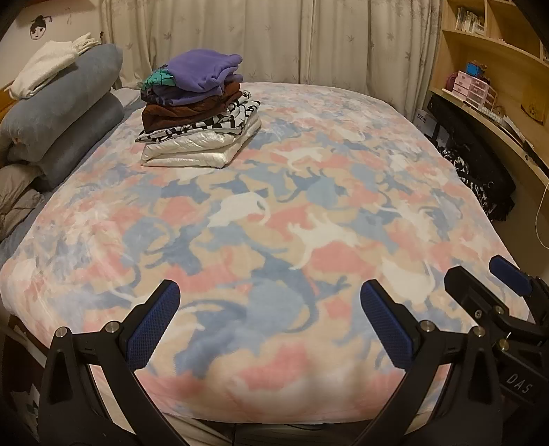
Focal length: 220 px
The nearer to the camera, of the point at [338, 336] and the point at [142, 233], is the point at [338, 336].
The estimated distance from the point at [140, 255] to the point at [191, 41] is 59.9 in.
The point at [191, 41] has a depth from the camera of 40.8 in.
